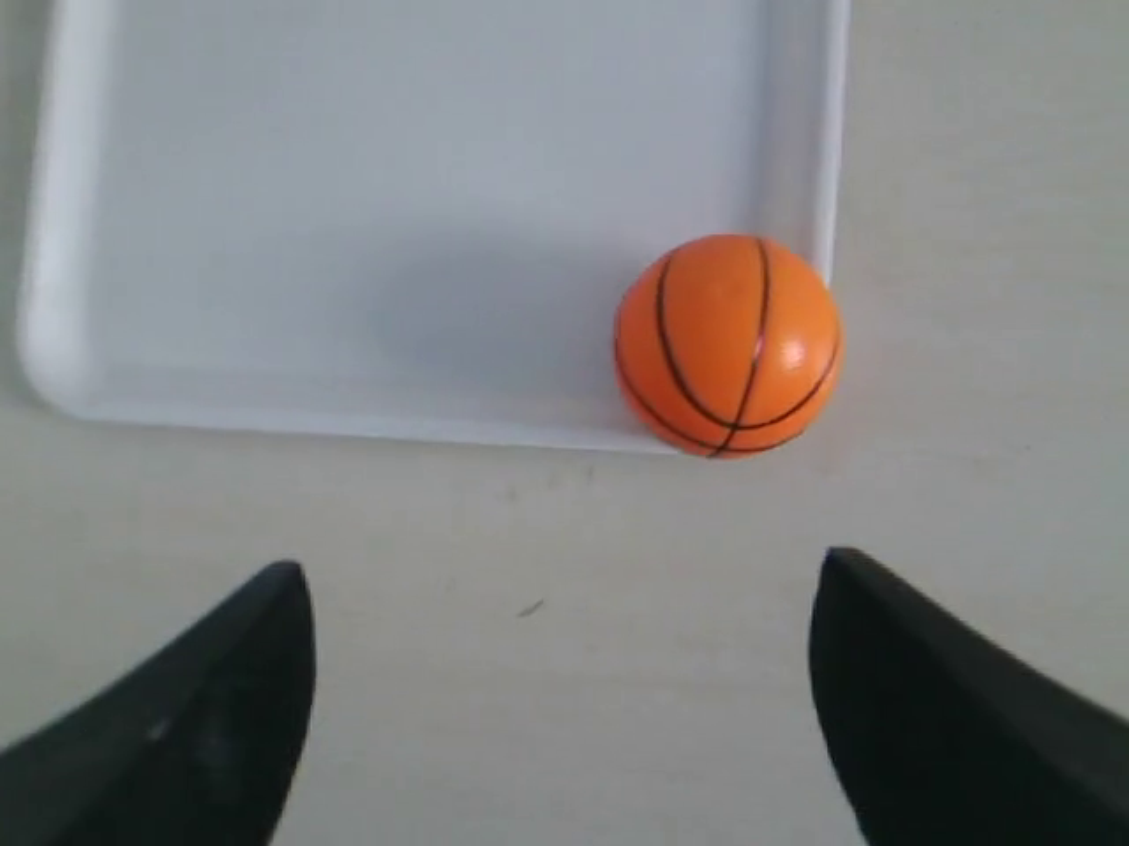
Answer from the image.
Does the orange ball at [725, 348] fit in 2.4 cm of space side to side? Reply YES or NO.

NO

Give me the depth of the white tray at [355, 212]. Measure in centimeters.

28.9 cm

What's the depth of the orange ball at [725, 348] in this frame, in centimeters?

20.8 cm

